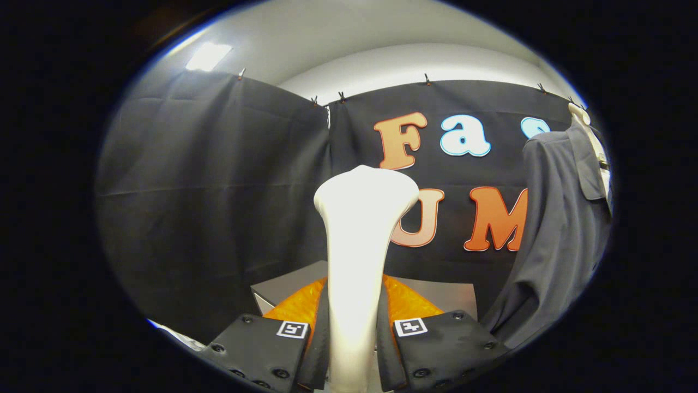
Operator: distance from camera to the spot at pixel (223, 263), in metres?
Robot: The spot at pixel (223, 263) sits about 0.536 metres away.
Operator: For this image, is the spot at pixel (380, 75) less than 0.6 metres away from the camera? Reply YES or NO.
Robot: NO
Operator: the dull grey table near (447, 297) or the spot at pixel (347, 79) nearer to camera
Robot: It's the dull grey table near (447, 297).
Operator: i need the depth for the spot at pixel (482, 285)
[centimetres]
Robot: Somewhere near 59.9 centimetres.
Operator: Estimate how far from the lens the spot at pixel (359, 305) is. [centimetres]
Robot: 9.3 centimetres.
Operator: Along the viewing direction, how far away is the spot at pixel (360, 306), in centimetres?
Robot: It's roughly 9.2 centimetres from the lens.
